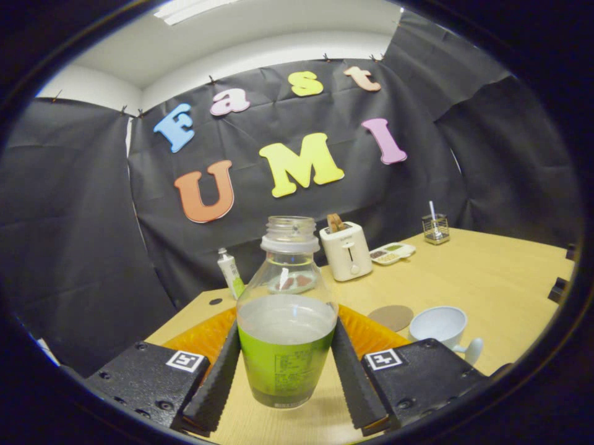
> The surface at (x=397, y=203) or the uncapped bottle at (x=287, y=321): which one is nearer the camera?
the uncapped bottle at (x=287, y=321)
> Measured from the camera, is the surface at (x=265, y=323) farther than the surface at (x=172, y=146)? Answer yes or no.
no
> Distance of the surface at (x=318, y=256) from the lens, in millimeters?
828 mm
